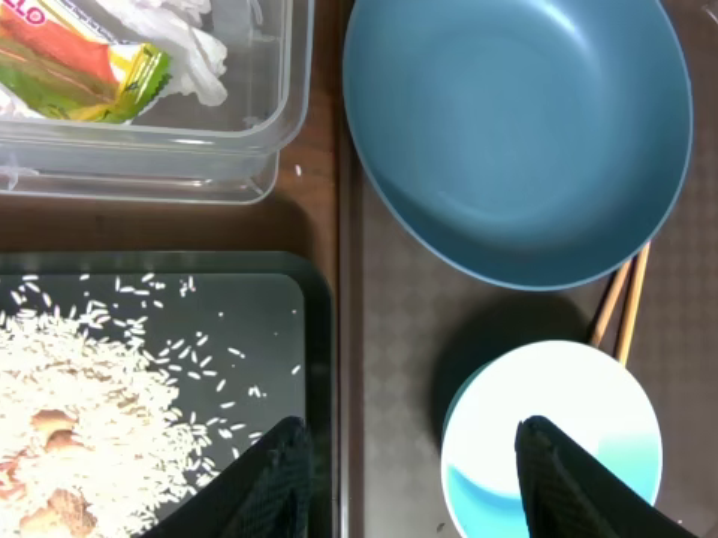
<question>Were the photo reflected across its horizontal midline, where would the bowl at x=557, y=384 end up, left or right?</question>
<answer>Right.</answer>
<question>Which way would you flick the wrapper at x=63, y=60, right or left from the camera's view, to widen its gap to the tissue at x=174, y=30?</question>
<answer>Left.</answer>
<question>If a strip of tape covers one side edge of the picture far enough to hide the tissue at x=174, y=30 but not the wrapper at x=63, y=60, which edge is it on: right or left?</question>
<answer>Right.</answer>
